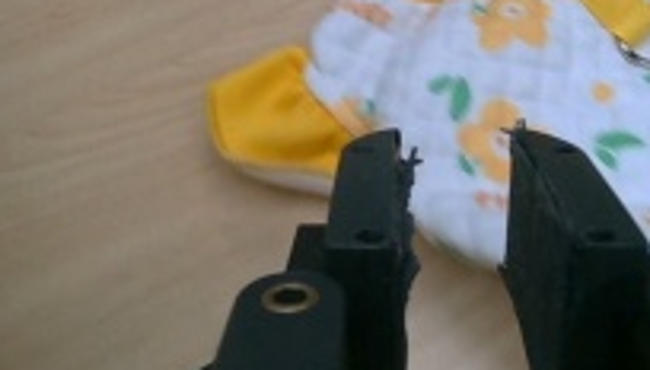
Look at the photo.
what is distance of point (568, 39) to the camera
[cm] Tell me briefly. The camera is separated from point (568, 39) by 21.2cm.
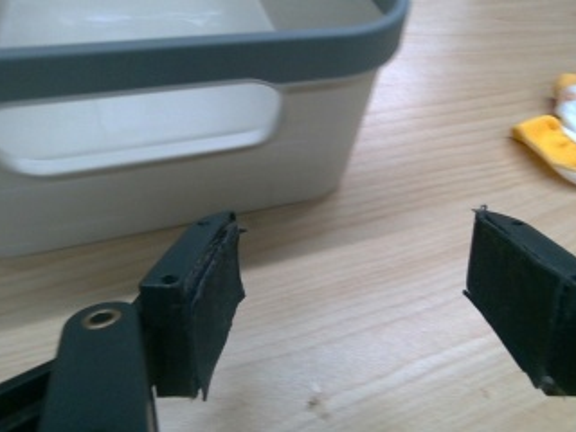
what is distance of point (557, 377) to the camera
[cm] Tell me briefly. The camera is separated from point (557, 377) by 6.8cm.
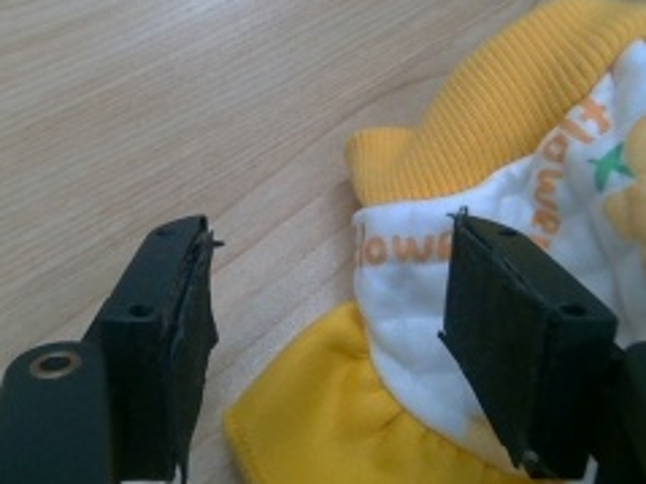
what is distance of point (17, 285) to the camera
[cm] Tell me briefly. The camera is separated from point (17, 285) by 13.0cm.
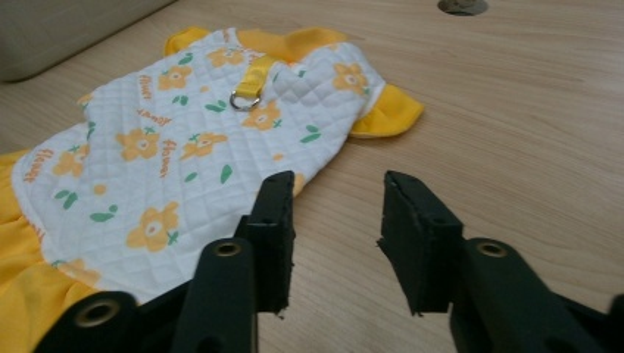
what is distance of the dress near (192, 140) to the camera
[cm] Tell me briefly. The camera is separated from the dress near (192, 140) by 20.7cm.
